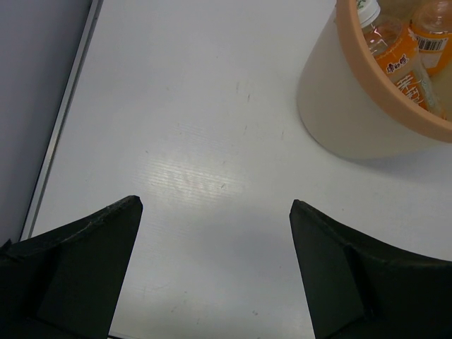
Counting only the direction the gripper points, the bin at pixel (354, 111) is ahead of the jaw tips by 15.0 cm.
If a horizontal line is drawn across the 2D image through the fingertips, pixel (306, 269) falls below it.
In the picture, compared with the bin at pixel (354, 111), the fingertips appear lower.
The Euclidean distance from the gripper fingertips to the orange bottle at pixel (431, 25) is 36.7 cm.
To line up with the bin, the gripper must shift right.
